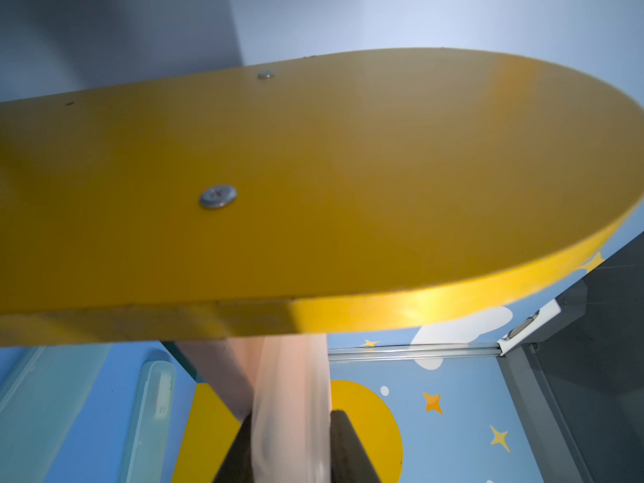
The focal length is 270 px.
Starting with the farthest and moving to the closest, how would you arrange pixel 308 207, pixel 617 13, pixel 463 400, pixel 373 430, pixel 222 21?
1. pixel 463 400
2. pixel 373 430
3. pixel 617 13
4. pixel 222 21
5. pixel 308 207

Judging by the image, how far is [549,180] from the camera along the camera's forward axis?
6.7 centimetres

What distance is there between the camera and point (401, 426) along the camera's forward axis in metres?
0.750

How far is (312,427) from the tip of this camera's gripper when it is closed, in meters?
0.016

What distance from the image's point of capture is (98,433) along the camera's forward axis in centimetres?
29.0

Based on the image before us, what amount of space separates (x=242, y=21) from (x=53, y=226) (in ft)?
0.824

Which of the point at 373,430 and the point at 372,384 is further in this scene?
the point at 372,384

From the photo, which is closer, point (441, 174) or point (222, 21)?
point (441, 174)

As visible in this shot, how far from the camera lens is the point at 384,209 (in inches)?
2.48

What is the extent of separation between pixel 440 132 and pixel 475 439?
0.915 metres

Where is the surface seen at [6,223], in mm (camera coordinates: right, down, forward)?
(-87, -5, 68)

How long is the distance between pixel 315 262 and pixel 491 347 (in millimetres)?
991

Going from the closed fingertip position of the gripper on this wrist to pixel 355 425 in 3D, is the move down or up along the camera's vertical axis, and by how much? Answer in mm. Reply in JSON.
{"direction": "down", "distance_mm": 253}

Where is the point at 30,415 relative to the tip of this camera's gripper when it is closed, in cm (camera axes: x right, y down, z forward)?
(-25.2, 8.7, 11.7)

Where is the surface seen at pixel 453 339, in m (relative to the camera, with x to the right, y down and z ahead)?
(0.386, 0.276, 0.818)

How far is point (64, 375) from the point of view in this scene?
24.2 centimetres

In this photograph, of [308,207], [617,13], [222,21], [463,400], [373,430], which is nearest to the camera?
[308,207]

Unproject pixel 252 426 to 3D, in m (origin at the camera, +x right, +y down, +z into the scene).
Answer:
(-0.021, 0.051, 0.075)

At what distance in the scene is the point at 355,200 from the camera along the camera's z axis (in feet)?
0.214

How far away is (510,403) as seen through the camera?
775mm

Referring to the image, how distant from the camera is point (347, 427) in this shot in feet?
0.255

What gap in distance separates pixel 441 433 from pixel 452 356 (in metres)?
0.209

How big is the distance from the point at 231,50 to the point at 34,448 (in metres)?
0.382

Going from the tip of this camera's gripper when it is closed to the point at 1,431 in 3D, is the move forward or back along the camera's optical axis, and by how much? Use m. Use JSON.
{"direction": "forward", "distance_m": 0.095}

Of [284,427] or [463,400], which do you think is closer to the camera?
[284,427]

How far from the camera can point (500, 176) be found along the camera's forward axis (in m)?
0.069

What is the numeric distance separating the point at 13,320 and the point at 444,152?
0.107m
